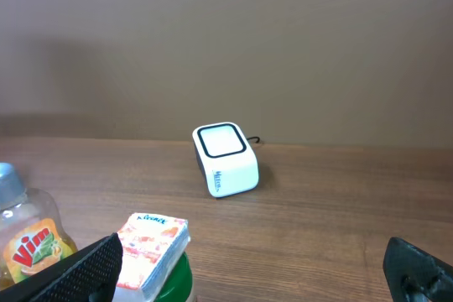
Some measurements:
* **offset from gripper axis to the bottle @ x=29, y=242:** Left by 0.194 metres; down by 0.098 metres.
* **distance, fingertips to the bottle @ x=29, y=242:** 0.242 metres.
